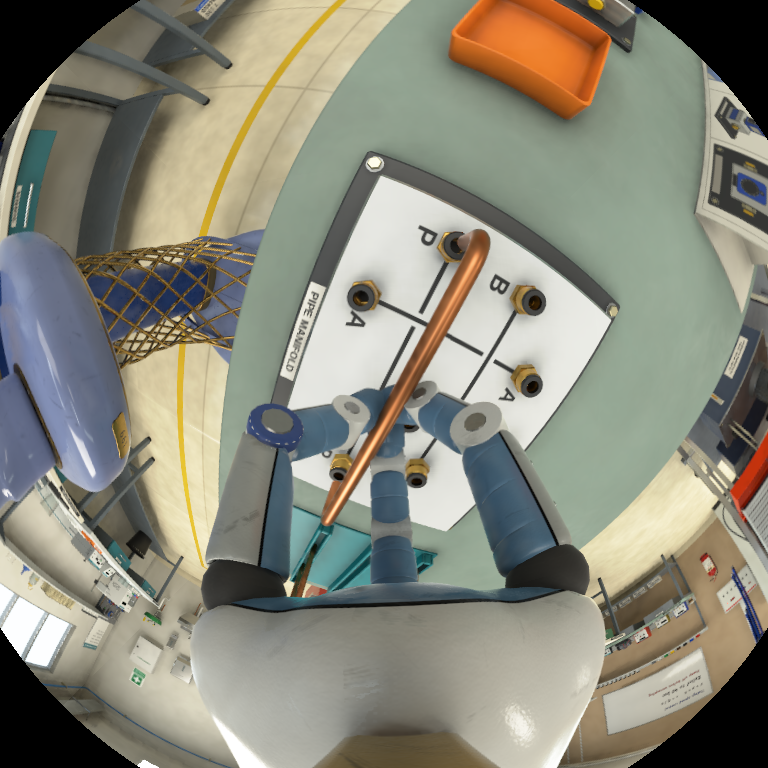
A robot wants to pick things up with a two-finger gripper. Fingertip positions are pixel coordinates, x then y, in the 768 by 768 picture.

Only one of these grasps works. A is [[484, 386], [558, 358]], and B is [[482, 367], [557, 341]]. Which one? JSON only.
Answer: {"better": "A", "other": "slips"}

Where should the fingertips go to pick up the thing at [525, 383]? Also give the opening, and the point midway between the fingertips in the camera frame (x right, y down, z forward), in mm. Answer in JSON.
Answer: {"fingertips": [[501, 396], [544, 355]], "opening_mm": 42, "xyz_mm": [95, -5, 170]}

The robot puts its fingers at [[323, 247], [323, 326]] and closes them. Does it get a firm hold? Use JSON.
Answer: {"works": false, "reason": "misses"}

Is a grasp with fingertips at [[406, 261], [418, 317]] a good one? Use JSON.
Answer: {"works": false, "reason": "misses"}

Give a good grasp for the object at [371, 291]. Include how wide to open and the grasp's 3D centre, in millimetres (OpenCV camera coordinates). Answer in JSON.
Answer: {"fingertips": [[348, 269], [386, 321]], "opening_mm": 39, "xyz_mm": [-10, -53, 158]}

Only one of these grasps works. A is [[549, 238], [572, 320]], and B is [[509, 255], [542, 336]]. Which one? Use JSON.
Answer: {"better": "B", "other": "misses"}

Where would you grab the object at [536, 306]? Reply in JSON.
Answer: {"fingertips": [[515, 328], [533, 266]]}

